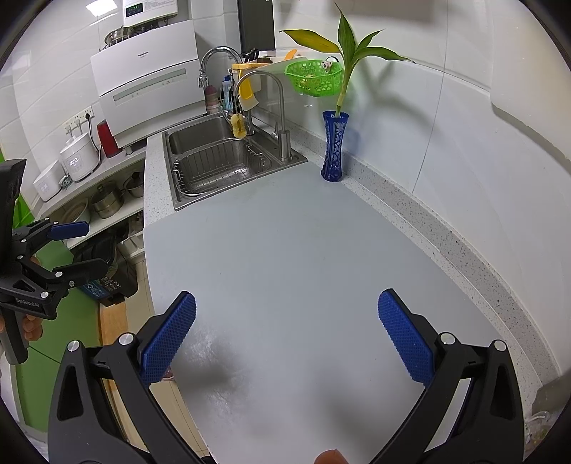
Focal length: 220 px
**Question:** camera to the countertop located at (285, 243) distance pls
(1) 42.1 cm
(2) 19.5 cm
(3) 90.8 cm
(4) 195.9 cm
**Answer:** (1)

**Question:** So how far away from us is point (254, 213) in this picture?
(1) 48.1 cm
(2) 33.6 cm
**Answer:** (1)

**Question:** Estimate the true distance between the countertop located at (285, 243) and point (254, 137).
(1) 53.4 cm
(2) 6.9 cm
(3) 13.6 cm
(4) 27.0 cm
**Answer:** (1)

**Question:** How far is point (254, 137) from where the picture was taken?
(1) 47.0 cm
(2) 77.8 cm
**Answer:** (2)

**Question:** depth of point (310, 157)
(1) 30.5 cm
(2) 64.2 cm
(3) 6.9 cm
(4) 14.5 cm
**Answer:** (2)

